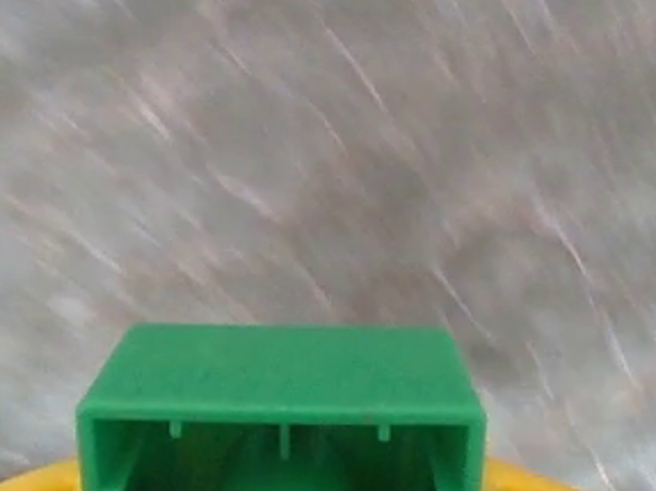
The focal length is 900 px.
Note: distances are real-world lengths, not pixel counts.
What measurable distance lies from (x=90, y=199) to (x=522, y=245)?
0.255 ft

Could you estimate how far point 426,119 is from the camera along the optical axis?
0.516 ft

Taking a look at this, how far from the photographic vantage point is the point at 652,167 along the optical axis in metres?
0.16

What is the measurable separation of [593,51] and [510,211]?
1.24 inches

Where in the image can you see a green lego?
(282, 416)

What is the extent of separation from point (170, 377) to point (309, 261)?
87 mm

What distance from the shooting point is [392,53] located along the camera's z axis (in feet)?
0.52

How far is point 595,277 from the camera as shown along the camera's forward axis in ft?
0.52

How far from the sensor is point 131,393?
0.231ft

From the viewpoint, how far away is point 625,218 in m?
0.16

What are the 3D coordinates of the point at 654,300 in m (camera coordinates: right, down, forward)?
(0.056, 0.009, 0.157)

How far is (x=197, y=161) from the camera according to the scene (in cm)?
16.0

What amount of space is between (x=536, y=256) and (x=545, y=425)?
0.03 metres

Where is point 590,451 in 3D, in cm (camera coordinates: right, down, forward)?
(4.5, 3.5, 15.9)

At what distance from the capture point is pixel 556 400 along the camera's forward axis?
0.16 meters
